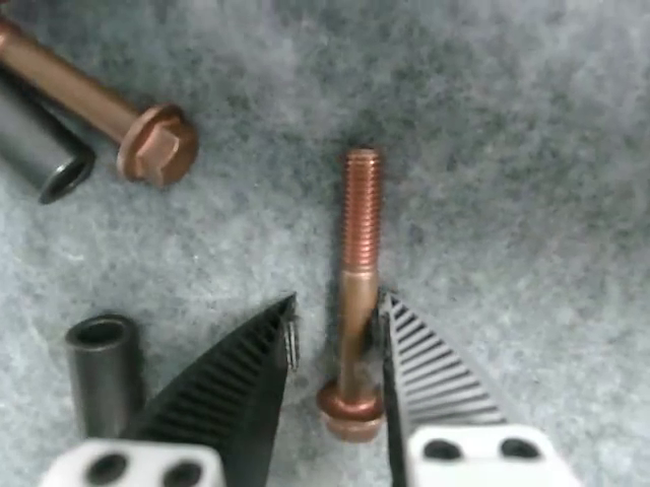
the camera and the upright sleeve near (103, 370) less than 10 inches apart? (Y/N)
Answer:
Y
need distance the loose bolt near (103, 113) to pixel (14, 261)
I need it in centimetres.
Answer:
Roughly 5.6 centimetres
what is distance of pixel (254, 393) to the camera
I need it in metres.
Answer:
Roughly 0.094 metres
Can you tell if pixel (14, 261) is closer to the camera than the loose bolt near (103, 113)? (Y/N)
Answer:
N
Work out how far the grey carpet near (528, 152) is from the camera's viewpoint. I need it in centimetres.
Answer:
Roughly 9.9 centimetres
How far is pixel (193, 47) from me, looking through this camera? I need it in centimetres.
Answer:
Roughly 10.1 centimetres
